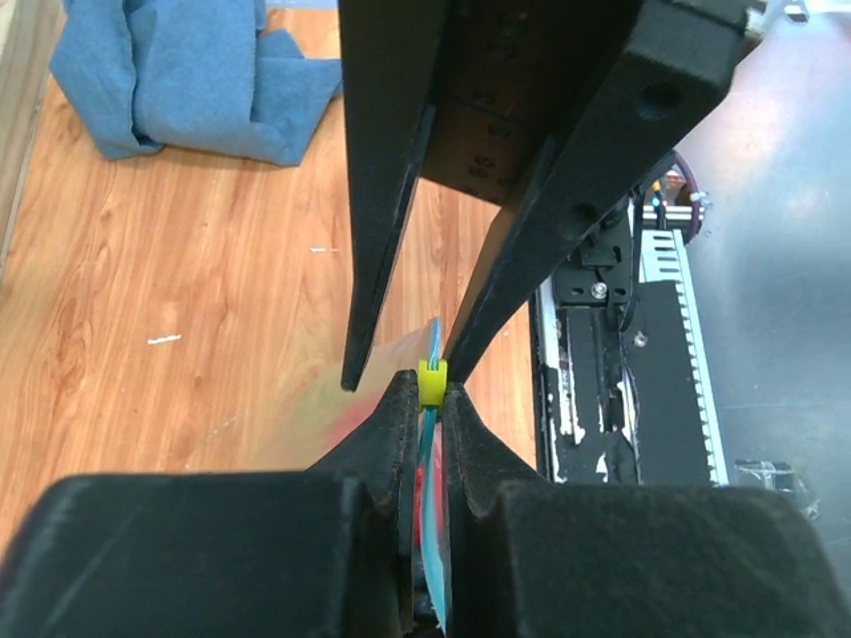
The gap from the gripper tips to the cloth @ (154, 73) is around 0.428 m.
